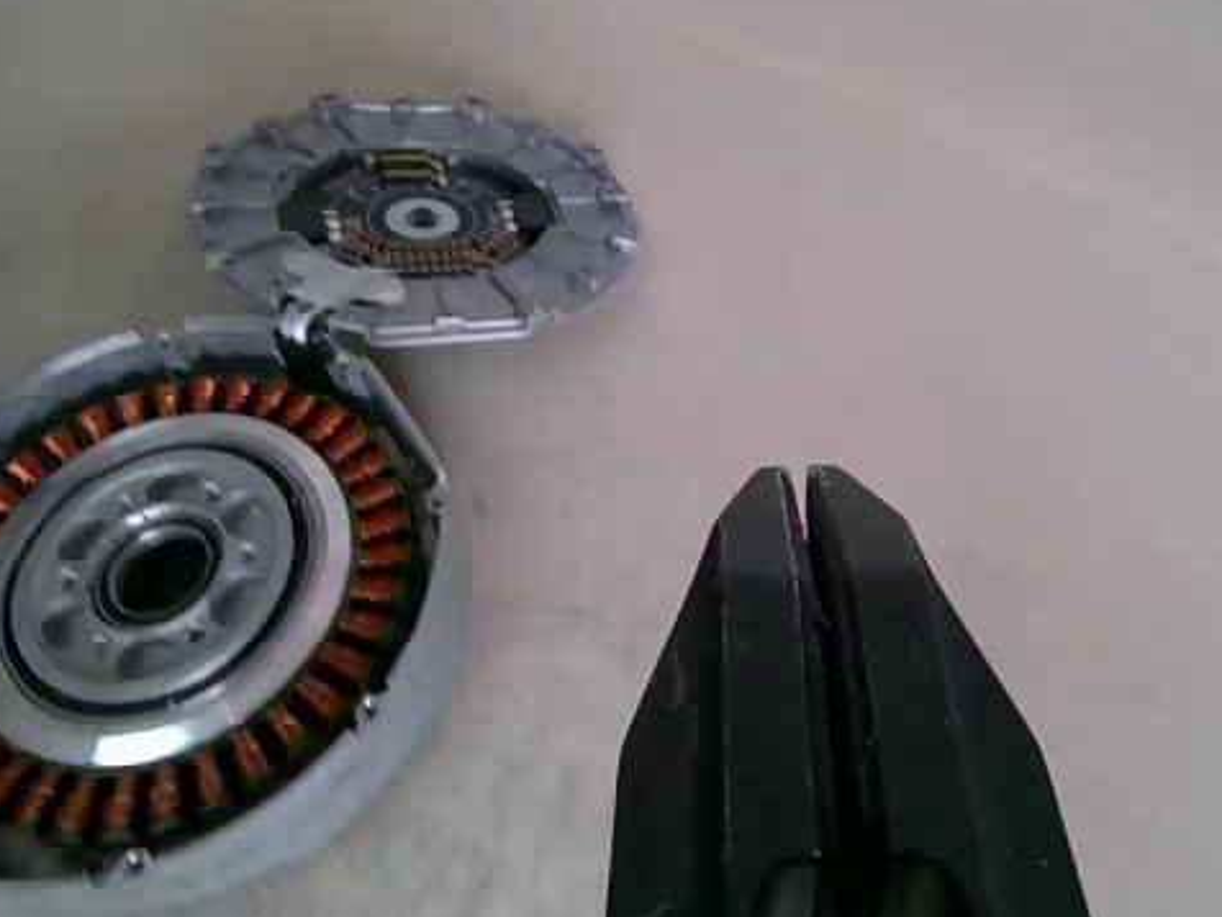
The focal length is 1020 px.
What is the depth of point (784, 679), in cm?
7.1
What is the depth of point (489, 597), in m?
0.18
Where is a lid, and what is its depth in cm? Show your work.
Pixel: (417, 224)
Edge pixels: (192, 215), (634, 231)
Size in the image = sqrt((634 - 192)**2 + (231 - 215)**2) = 442 px
Actual size ~ 8.6 cm
Distance from the camera = focal length * actual size / size in the image = 1020 * 8.6 / 442 = 19.8 cm
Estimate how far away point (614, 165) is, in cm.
24.4
